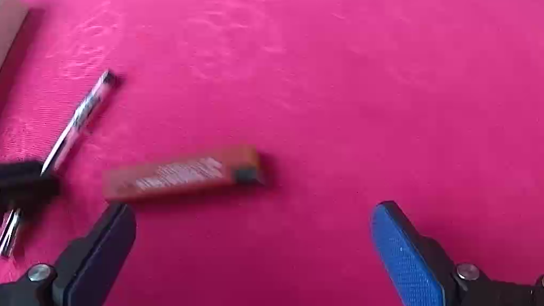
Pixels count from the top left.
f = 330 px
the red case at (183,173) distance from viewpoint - 0.15 m
